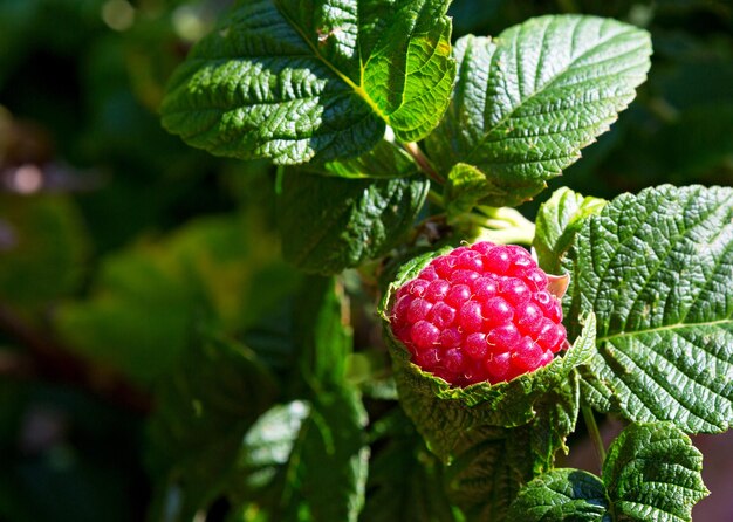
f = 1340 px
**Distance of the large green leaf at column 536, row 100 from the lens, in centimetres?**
roughly 17.1 centimetres

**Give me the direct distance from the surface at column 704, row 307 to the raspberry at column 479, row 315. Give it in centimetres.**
roughly 3.0 centimetres

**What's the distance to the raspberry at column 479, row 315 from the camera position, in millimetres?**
roughly 152 millimetres

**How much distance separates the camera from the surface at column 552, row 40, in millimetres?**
roughly 177 millimetres

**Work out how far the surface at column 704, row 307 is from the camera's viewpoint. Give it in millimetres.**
roughly 162 millimetres

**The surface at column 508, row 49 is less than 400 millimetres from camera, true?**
yes

